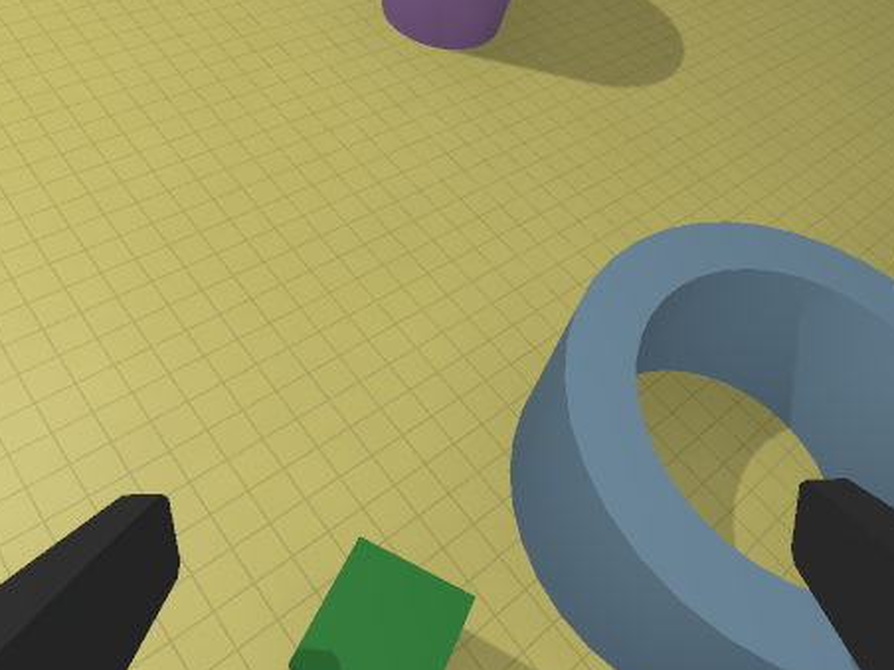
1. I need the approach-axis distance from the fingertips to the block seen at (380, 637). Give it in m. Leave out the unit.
0.016
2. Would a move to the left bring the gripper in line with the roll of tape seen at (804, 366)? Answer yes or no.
no
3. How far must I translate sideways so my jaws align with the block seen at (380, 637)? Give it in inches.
left by 0.7
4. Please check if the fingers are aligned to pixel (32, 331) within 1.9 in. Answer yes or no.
no
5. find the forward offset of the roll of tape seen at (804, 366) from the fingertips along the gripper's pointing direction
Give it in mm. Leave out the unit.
86
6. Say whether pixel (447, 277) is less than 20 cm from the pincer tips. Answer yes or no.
yes
